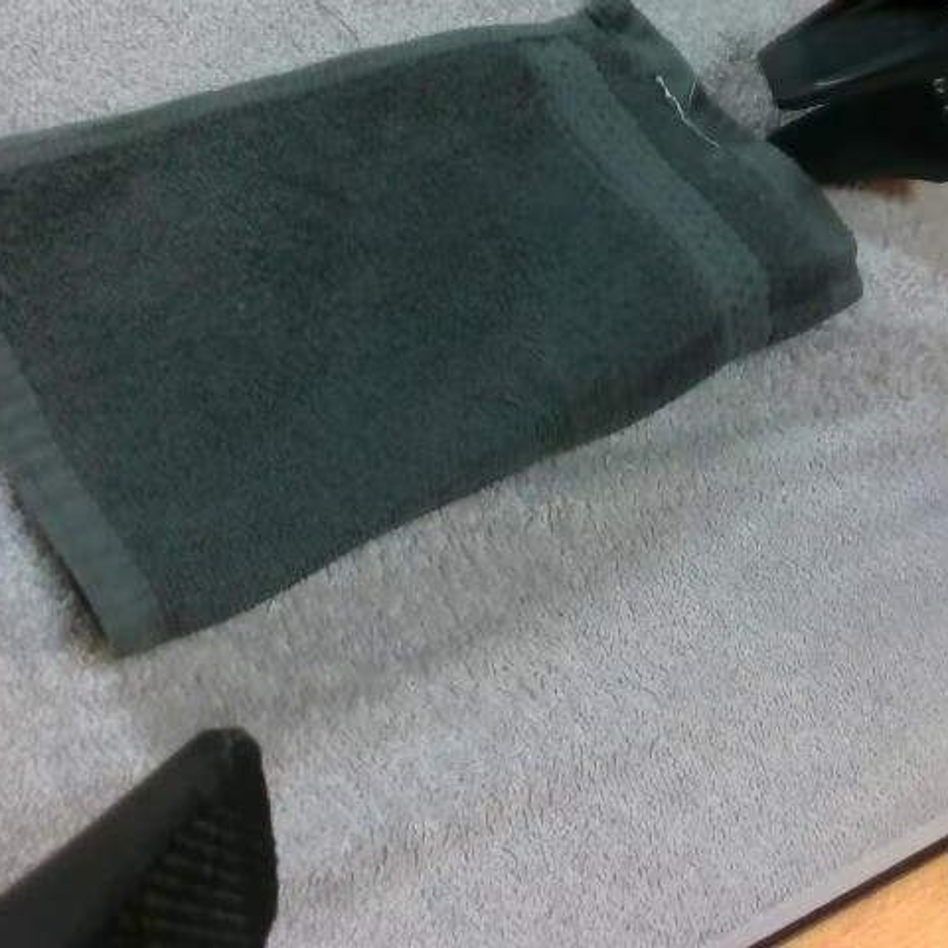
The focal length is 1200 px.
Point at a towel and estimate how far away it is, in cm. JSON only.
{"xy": [366, 338], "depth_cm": 35.4}
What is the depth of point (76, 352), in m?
0.314
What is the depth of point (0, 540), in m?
0.291
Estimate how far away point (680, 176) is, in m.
0.431
